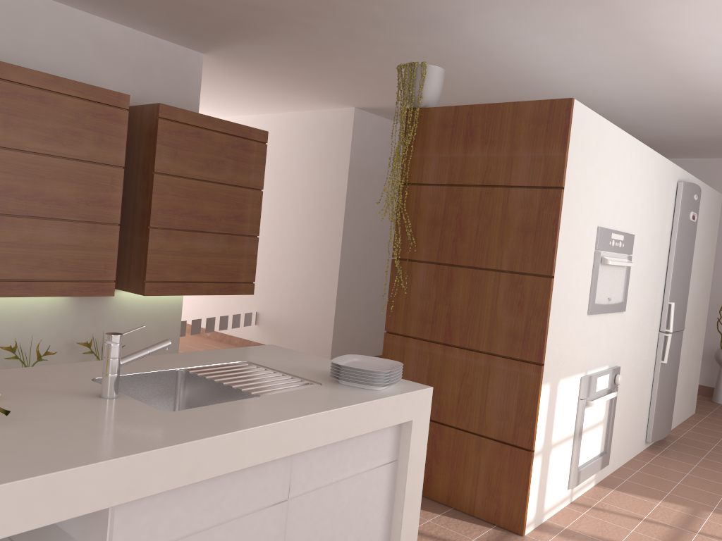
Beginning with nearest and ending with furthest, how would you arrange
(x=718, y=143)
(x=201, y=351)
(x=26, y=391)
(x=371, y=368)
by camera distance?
1. (x=26, y=391)
2. (x=371, y=368)
3. (x=201, y=351)
4. (x=718, y=143)

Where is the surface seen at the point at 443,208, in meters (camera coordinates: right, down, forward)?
(0.42, -0.32, 3.17)

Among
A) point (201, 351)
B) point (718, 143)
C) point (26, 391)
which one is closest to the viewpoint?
point (26, 391)

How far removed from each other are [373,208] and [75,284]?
322 cm

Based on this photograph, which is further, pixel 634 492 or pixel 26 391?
pixel 634 492

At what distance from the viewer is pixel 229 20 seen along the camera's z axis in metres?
3.69

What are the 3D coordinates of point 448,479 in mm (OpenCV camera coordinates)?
(434, 1043, 3120)

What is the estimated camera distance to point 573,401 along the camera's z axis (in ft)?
10.5

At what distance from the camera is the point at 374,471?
202cm

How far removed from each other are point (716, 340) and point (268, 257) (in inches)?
187

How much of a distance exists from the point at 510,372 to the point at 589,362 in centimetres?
65

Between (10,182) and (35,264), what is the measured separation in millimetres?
453

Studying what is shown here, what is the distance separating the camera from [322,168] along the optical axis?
238 inches

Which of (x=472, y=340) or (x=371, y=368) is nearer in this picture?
(x=371, y=368)

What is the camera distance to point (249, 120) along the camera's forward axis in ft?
22.1

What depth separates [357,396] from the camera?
76.2 inches

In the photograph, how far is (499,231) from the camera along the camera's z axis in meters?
2.97

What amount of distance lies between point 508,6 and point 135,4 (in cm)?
209

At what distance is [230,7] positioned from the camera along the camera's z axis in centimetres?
348

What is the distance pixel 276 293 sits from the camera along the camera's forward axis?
641cm

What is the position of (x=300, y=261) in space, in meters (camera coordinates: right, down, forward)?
(-0.61, -0.09, 6.21)

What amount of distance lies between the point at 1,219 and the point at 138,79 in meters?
1.39

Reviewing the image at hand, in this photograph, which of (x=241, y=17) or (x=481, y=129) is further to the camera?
(x=241, y=17)
